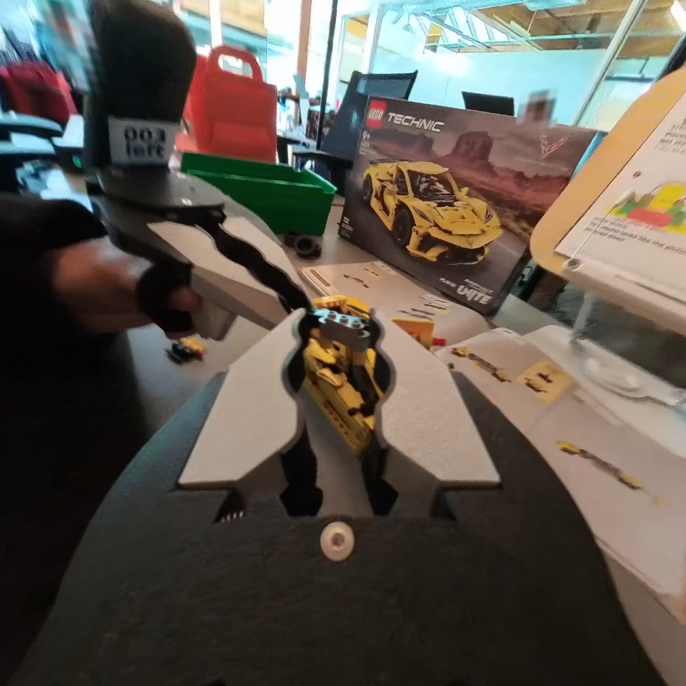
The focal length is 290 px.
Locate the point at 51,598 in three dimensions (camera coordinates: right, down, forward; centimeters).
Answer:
(-13.0, 11.4, 12.9)

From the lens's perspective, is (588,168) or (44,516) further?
(588,168)

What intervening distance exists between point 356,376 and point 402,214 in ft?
1.33

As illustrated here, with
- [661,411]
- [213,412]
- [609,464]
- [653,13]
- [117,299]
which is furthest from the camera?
[653,13]

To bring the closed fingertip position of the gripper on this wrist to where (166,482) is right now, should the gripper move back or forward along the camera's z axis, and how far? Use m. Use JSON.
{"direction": "back", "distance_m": 0.090}

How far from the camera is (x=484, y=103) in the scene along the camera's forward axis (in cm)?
152.6

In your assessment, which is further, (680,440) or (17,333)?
(680,440)

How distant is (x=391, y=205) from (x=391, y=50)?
20.445ft

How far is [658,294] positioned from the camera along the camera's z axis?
11.33 inches

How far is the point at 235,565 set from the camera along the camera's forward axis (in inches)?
1.84

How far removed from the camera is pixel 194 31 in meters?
3.83

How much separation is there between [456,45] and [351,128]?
15.408 ft

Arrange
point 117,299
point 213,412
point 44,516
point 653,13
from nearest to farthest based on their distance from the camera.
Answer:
1. point 213,412
2. point 44,516
3. point 117,299
4. point 653,13

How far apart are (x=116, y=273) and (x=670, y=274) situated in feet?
1.60

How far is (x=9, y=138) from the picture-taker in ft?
3.17

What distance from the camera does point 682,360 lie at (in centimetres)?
212.6

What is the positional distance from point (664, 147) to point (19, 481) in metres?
0.62

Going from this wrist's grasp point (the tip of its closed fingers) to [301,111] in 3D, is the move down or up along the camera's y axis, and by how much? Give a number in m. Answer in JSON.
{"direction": "up", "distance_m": 2.553}

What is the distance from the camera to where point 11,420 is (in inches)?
7.25

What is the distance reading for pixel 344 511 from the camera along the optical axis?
20.5 cm

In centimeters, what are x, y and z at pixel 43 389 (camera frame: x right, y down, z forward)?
(-21.5, 3.3, 20.6)

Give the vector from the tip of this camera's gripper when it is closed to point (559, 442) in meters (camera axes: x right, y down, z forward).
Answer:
(0.221, 0.116, 0.140)

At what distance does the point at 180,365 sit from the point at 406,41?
21.651 ft

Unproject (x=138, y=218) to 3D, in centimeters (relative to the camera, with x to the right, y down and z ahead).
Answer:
(-11.3, -6.9, 15.8)

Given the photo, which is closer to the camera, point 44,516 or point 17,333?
point 44,516

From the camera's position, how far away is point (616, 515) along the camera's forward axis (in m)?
0.24

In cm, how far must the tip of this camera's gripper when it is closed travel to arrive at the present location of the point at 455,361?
24.3
